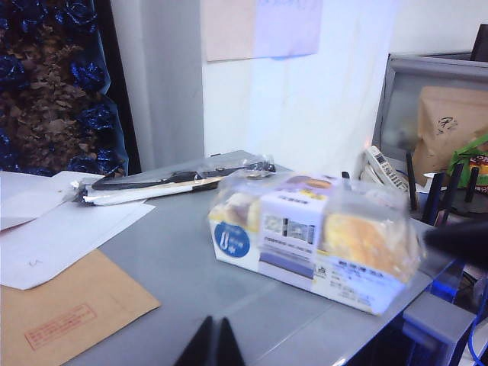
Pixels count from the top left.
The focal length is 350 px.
the brown envelope at x=69, y=313 camera range: 21 centimeters
the brown envelope at x=69, y=313 left/right of gripper: left
